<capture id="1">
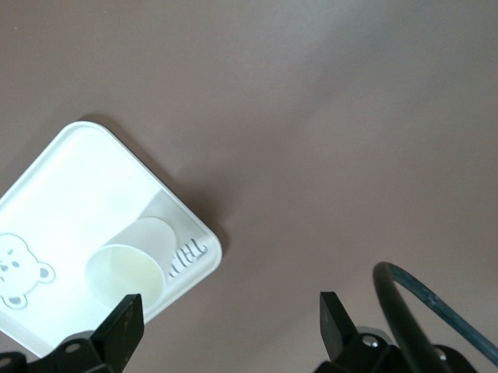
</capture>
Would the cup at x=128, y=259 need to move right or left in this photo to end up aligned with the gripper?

right

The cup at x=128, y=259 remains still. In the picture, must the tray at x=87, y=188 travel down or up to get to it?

down

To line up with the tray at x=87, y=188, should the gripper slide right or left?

left

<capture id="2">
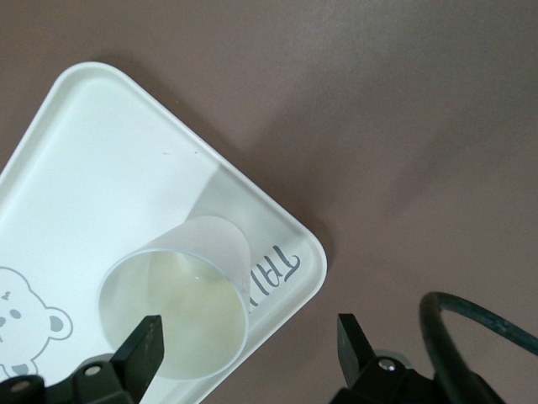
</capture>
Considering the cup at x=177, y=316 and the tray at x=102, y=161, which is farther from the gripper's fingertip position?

the tray

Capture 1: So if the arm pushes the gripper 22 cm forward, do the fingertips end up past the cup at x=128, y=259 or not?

yes

